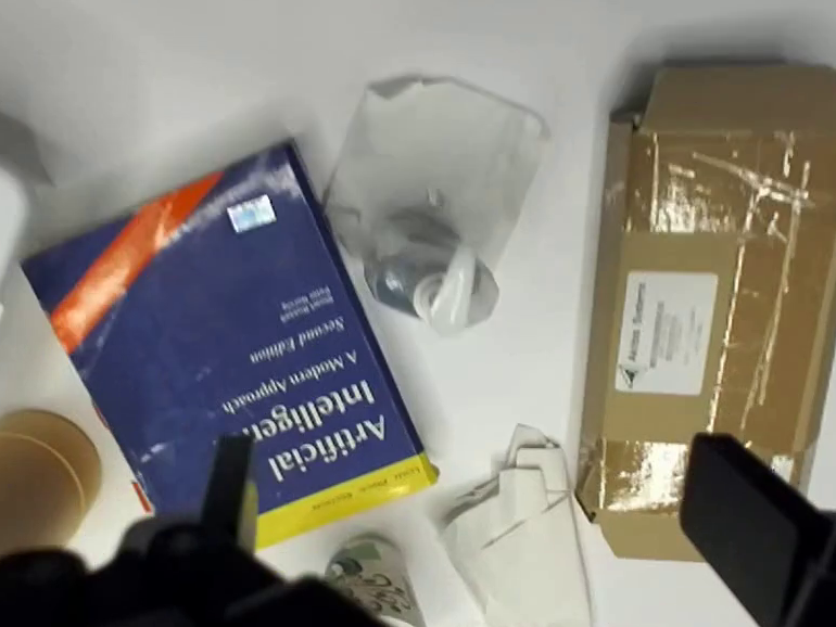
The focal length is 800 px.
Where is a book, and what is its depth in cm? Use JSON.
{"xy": [226, 304], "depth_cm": 49.4}
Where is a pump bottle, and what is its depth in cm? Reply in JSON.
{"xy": [403, 273], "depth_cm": 47.2}
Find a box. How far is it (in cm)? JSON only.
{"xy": [736, 304], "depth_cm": 46.8}
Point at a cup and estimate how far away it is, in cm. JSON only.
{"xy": [372, 576], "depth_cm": 53.2}
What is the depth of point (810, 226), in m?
0.439
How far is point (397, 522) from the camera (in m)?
0.588
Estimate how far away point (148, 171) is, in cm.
51.7
